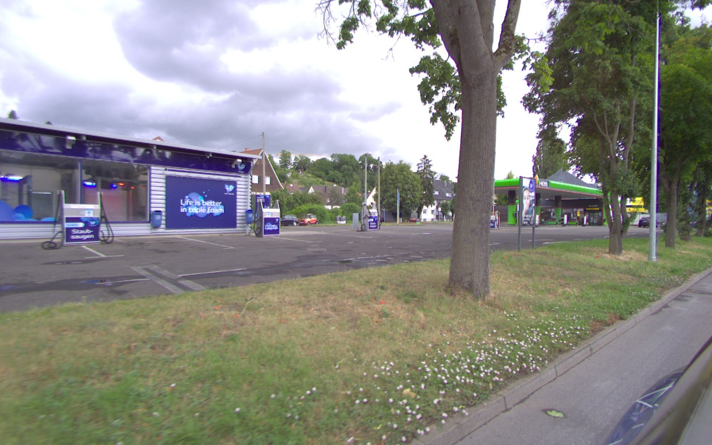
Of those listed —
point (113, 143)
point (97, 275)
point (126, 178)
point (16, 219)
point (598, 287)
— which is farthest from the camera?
point (126, 178)

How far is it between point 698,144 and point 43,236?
85.4ft

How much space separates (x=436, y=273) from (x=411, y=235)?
13954 millimetres

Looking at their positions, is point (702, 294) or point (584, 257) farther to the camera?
point (584, 257)

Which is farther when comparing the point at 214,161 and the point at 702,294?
the point at 214,161

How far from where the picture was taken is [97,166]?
54.1 ft

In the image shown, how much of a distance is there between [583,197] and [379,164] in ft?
124

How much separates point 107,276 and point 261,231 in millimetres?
10357

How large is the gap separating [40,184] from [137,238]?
19.6ft

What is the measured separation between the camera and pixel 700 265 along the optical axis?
11.5m

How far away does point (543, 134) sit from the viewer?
12457 millimetres

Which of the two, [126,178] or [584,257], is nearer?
[584,257]

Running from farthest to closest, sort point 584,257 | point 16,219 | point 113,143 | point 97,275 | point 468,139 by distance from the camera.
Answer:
1. point 113,143
2. point 16,219
3. point 584,257
4. point 97,275
5. point 468,139

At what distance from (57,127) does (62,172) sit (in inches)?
226

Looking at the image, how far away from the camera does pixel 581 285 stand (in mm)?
7183

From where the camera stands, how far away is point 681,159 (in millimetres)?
15760

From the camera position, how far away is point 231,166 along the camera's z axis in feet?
62.2

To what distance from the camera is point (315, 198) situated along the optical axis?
257 feet

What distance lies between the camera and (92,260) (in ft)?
32.2

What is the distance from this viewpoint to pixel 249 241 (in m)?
15.6

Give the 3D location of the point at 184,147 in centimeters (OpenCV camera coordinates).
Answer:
(-772, -324, 1651)

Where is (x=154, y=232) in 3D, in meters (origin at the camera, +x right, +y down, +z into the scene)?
(-8.93, 0.43, 16.34)

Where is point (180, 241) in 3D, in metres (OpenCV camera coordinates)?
(-7.08, 0.74, 14.86)
